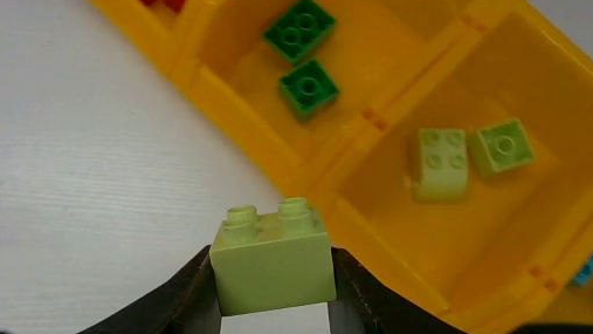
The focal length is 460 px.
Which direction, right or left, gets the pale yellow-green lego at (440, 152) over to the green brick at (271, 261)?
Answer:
Left.
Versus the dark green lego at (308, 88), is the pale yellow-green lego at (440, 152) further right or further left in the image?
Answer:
Right.
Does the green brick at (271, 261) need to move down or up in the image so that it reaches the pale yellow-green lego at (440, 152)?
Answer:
Up.
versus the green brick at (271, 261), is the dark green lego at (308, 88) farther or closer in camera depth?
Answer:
Farther.
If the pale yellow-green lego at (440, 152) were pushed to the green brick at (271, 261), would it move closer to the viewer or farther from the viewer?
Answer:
Closer.
